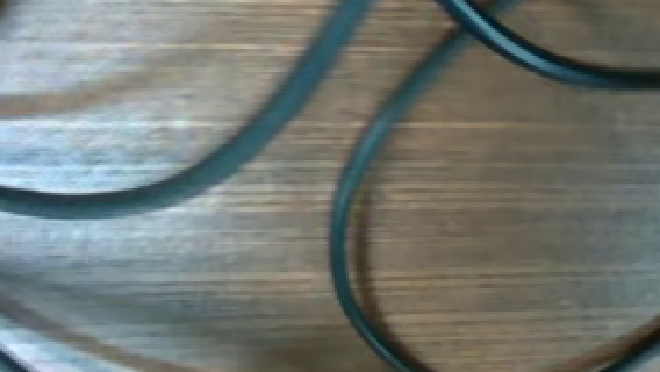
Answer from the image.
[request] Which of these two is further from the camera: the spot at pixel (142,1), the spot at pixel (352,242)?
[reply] The spot at pixel (352,242) is the farther one.
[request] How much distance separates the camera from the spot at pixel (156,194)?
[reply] It's roughly 5.9 inches from the lens.
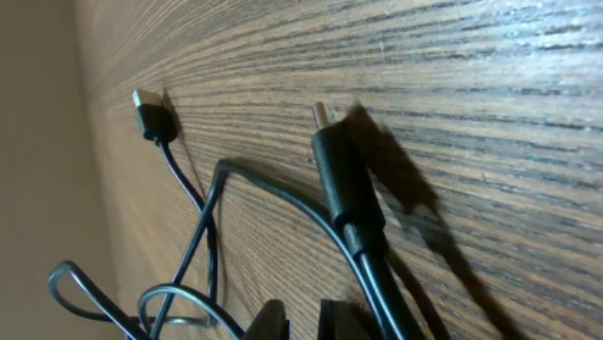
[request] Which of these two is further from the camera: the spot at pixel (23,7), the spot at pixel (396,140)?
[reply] The spot at pixel (23,7) is the farther one.
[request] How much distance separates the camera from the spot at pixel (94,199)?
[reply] It's roughly 26.9 inches from the lens.
